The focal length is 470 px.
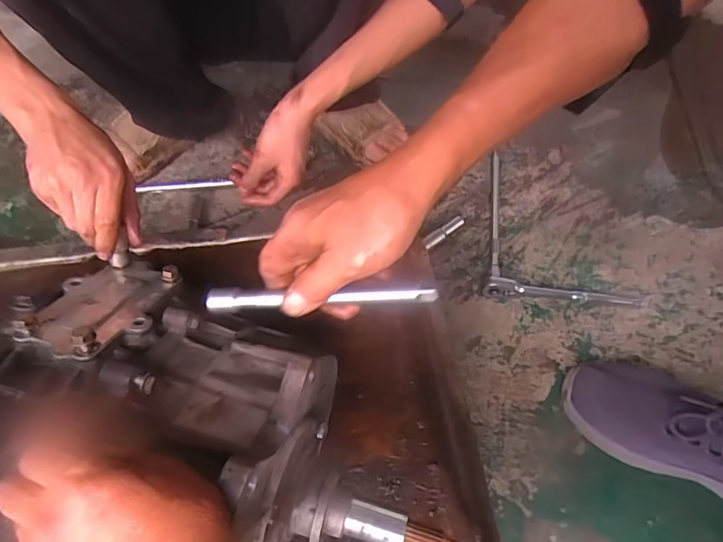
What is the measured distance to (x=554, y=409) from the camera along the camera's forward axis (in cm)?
51.7

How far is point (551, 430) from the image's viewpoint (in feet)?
1.657

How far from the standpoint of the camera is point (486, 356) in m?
0.550

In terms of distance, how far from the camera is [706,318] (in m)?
0.582

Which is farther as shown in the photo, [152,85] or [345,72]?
[152,85]

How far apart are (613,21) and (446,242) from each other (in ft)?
1.302

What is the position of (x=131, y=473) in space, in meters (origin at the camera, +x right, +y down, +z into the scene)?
(-0.117, 0.103, 0.241)

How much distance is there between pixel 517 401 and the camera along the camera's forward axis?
0.523 meters

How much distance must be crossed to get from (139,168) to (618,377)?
2.253ft

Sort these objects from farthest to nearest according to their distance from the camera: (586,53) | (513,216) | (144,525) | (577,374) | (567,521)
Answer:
1. (513,216)
2. (577,374)
3. (567,521)
4. (586,53)
5. (144,525)

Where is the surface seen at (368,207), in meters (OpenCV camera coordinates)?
(0.004, -0.036, 0.269)

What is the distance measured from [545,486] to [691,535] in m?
0.137

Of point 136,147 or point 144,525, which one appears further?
point 136,147

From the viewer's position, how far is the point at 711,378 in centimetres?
54.0

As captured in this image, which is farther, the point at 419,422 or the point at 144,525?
the point at 419,422

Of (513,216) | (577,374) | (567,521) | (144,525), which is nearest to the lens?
(144,525)

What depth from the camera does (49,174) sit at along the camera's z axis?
0.375 metres

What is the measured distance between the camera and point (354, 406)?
507 millimetres

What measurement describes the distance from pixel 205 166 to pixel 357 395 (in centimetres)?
42.5

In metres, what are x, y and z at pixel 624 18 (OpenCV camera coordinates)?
(0.142, -0.136, 0.255)

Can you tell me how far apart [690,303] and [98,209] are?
668mm

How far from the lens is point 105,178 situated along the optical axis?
38.8 centimetres

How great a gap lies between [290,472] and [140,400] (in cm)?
11.7
